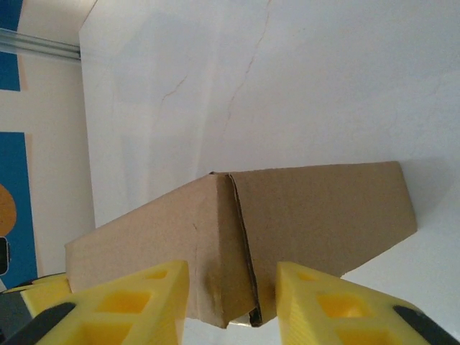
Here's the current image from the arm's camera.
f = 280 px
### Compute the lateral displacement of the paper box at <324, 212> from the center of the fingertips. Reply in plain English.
Lining my fingers up with the paper box at <324, 212> takes a sideways move of 0.042 m right.

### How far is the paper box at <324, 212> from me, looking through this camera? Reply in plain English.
The depth of the paper box at <324, 212> is 0.129 m.

